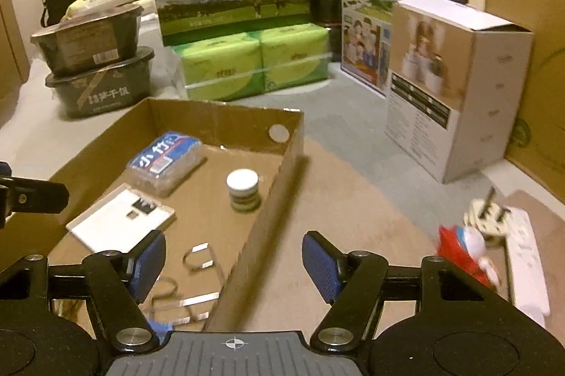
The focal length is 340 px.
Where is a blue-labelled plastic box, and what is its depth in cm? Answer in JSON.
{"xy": [166, 159], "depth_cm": 38.2}
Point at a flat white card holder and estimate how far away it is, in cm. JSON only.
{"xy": [122, 221], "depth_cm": 34.3}
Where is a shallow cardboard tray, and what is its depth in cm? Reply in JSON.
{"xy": [281, 176], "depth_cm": 31.1}
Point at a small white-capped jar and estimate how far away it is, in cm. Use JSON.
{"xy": [243, 190], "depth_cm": 32.8}
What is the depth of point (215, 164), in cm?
41.7
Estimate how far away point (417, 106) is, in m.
0.360
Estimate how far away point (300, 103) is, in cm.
53.7
